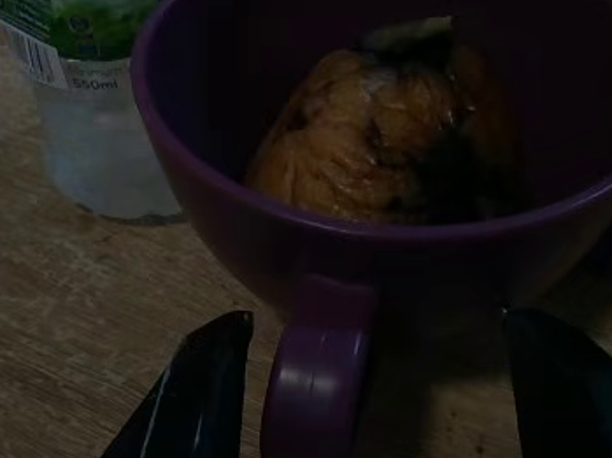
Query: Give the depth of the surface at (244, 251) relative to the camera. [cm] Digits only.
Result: 11.9
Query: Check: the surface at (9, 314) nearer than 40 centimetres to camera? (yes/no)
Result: yes
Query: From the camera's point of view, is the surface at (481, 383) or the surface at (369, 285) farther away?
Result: surface at (481, 383)
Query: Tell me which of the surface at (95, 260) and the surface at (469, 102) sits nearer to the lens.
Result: surface at (469, 102)
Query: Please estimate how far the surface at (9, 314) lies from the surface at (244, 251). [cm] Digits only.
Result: 8.9
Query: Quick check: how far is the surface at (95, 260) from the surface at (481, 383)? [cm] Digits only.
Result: 10.4
